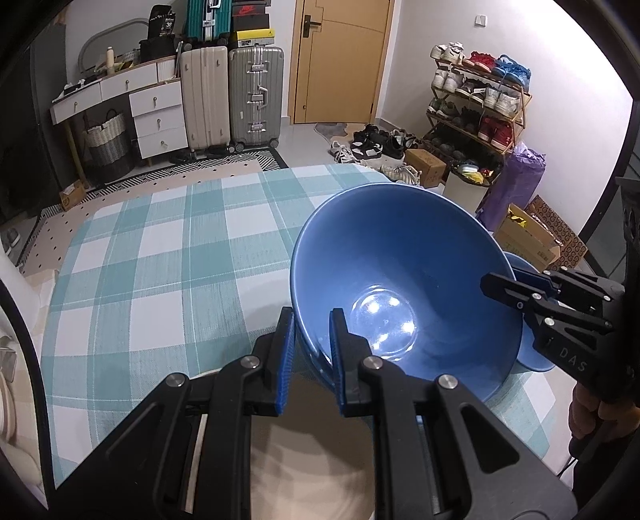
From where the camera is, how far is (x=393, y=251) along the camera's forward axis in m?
0.191

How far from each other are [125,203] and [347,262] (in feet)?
1.881

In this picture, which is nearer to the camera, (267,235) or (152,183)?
(267,235)

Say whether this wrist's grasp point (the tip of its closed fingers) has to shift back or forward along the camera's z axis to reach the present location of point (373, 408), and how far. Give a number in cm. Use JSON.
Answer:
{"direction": "back", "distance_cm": 7.1}

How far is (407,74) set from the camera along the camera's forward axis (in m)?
2.054

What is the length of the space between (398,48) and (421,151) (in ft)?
5.008

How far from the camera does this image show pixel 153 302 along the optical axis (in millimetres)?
305

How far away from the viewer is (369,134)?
6.770 ft

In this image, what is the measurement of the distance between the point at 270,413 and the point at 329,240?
0.394ft

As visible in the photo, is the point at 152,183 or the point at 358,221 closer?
the point at 358,221

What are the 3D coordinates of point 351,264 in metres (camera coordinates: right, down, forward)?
(0.029, 0.010, 0.183)

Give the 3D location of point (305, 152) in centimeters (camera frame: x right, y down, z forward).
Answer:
(-5.8, -77.8, 183.0)

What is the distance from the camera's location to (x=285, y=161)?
5.551 feet

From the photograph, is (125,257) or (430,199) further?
(125,257)

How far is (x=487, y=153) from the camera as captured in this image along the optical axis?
1.516m

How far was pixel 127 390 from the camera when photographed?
0.681 ft

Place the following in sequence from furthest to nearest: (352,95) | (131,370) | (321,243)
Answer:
(352,95), (131,370), (321,243)

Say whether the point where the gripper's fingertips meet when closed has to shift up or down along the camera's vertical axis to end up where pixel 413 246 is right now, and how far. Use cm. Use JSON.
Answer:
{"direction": "up", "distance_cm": 3.8}

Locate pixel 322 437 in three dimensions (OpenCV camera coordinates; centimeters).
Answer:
(1.0, 20.2, 20.9)

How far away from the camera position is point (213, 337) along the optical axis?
28.4 centimetres

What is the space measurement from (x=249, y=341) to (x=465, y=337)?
0.243 m

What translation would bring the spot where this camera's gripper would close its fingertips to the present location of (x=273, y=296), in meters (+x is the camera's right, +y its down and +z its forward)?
(-0.055, 0.029, 0.206)

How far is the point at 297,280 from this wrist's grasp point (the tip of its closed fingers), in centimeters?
2.0

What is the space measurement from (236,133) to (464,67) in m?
1.982

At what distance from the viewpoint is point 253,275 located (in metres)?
0.358

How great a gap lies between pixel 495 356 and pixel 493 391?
1.52 inches

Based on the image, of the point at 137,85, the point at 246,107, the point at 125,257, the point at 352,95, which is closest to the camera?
the point at 125,257
